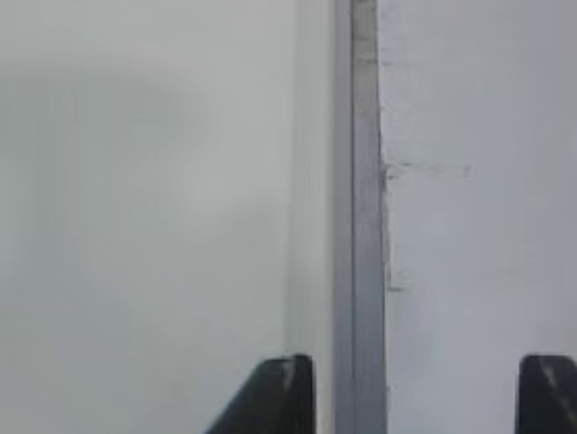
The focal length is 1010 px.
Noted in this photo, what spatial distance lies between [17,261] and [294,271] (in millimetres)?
85

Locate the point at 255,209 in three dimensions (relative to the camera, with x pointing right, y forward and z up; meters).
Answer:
(-0.011, 0.340, 0.002)

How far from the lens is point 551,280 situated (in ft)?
1.062

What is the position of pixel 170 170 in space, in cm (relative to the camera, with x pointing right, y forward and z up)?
(-3.9, 34.8, 1.6)

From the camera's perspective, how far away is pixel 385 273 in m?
0.322

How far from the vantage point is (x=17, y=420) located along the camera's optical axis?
0.984 feet

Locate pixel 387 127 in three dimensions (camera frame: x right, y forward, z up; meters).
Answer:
(0.035, 0.356, 0.032)

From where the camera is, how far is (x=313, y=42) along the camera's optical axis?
0.382m

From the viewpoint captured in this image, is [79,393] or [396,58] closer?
[79,393]

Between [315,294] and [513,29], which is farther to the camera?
[513,29]

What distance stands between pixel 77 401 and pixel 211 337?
42 mm

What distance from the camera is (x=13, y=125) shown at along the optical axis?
357 mm

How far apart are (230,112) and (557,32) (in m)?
0.131

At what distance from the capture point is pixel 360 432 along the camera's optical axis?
0.946 ft

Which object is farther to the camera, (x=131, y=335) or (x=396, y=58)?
(x=396, y=58)

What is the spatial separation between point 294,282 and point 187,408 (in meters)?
0.052

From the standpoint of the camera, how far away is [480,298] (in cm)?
31.9

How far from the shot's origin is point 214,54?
0.377 metres

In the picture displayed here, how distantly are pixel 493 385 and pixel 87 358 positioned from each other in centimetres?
12.0

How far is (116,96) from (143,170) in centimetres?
3.4

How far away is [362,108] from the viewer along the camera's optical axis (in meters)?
0.360
